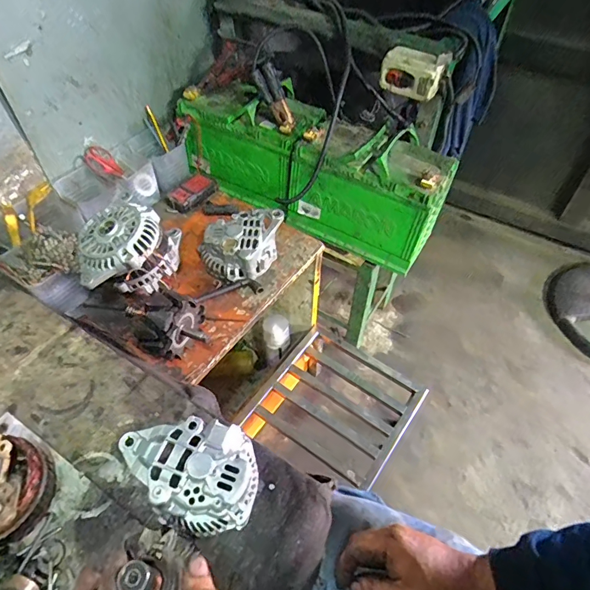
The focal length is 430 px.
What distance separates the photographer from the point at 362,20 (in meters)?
0.85

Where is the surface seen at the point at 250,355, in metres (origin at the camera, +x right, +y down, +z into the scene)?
(-0.122, 0.166, 1.178)

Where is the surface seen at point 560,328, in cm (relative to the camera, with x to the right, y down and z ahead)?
(81.5, 10.3, 132.0)

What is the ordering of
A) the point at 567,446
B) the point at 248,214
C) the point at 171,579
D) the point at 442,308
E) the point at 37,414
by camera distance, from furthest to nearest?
the point at 442,308 → the point at 567,446 → the point at 248,214 → the point at 37,414 → the point at 171,579

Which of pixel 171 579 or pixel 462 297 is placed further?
pixel 462 297

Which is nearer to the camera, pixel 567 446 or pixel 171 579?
pixel 171 579

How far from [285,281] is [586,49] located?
1041 mm

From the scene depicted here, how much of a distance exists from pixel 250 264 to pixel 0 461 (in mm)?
465

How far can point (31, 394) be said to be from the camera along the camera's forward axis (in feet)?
1.90

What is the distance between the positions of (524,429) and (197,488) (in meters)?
0.99

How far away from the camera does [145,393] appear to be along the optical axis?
1.920 feet

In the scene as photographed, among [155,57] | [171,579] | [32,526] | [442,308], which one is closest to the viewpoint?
[171,579]

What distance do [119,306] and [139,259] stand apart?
0.14 m

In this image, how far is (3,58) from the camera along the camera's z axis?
0.68 m

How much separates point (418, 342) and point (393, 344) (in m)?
0.08

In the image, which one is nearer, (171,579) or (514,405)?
(171,579)

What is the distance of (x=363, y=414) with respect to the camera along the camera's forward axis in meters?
0.92

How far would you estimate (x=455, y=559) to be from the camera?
1.383 feet

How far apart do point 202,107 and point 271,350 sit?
591 millimetres

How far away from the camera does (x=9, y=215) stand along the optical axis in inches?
30.16

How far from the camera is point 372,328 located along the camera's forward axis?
1.30m

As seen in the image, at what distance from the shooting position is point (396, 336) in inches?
51.26

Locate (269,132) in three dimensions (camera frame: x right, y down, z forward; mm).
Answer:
(-53, -335, 889)
